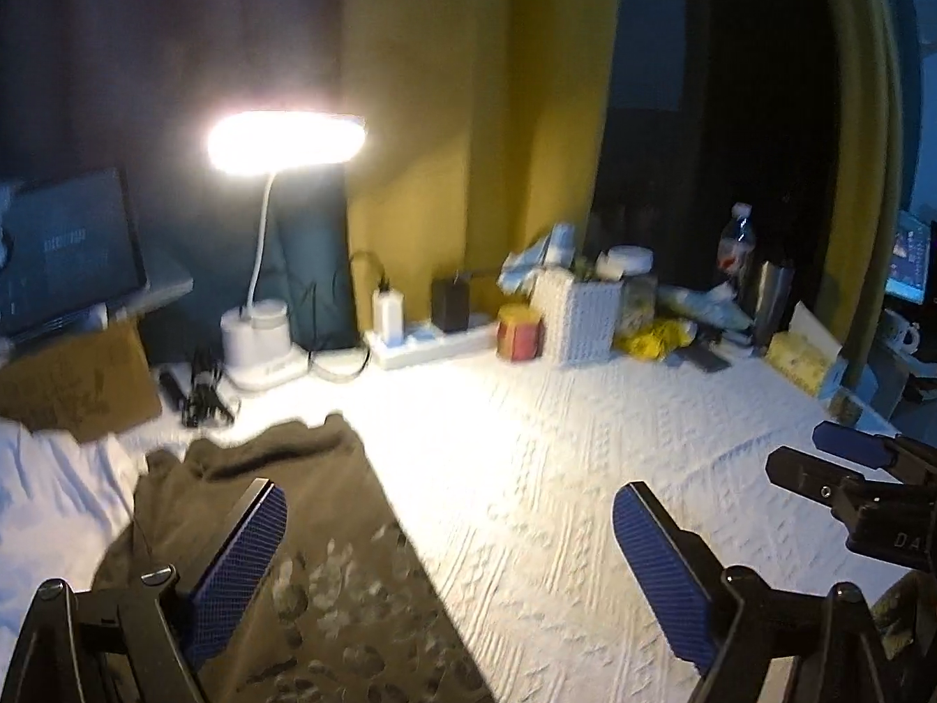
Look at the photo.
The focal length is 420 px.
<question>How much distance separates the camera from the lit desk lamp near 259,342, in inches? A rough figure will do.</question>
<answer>About 19 inches</answer>
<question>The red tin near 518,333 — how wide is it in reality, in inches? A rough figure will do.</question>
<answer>About 2 inches</answer>
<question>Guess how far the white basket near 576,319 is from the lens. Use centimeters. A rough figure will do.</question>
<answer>About 52 centimeters</answer>
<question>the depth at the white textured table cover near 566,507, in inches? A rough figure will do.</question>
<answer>About 13 inches</answer>
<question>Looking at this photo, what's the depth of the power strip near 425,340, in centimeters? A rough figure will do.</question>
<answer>About 56 centimeters</answer>
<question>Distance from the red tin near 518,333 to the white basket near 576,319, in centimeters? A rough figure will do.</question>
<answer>About 8 centimeters</answer>
